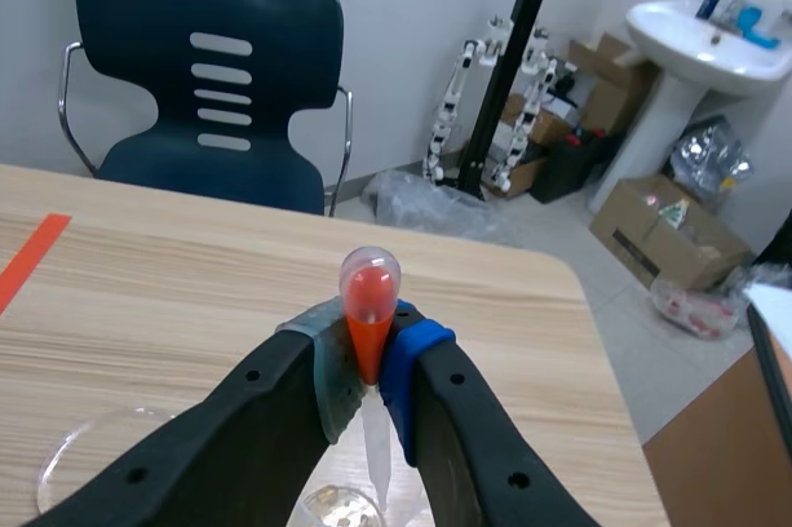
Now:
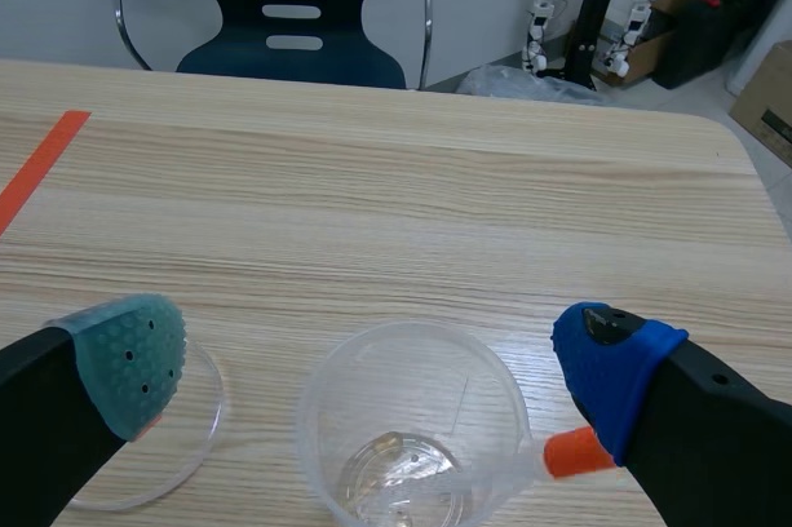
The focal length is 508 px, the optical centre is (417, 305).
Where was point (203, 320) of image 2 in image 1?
[180, 399]
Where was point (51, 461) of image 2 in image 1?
on the gripper
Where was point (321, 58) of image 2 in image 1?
[248, 160]
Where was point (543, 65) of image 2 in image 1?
[440, 175]
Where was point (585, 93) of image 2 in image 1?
[475, 202]
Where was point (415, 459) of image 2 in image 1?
[347, 505]
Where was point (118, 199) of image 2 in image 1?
[102, 295]
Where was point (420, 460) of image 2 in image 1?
[351, 505]
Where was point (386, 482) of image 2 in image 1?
[326, 521]
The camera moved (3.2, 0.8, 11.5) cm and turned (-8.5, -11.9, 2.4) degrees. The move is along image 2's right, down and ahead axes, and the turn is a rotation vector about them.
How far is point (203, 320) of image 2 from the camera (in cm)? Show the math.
In image 1: (180, 399)
Lens distortion: small
With the camera's turn undone = (180, 399) rotated by (8.5, 11.9, -2.4) degrees = (304, 325)
Parallax in x = 304 − 203 = 101 px
Pixels from centre = 304 − 417 = -113 px
Depth = (focal length × move right − pixels from centre × move ahead) / parallax = (508 × 3.2 − (-113) × 11.5) / 101 = (1625.6 − (-1299.5)) / 101 = 2925.1 / 101 = 29.0 cm
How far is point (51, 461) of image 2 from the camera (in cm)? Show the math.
In image 1: it moves with the camera, so can't triangulate
Depth by eye ≈ 8.2 cm
